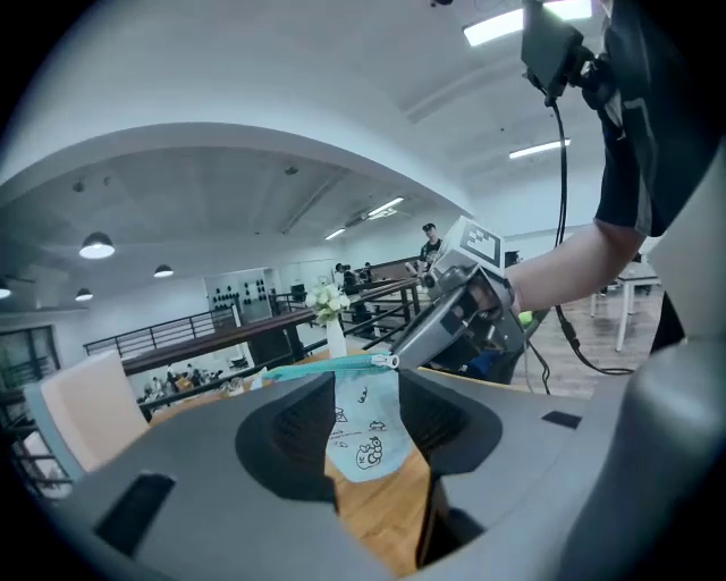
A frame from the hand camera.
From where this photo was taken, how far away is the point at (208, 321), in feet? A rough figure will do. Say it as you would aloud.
fourteen feet
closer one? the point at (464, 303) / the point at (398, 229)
the point at (464, 303)
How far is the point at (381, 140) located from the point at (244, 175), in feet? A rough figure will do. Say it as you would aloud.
nine feet
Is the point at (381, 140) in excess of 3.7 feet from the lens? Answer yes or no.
yes
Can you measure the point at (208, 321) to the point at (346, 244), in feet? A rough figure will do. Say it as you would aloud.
eighteen feet
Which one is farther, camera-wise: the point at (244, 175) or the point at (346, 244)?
the point at (346, 244)
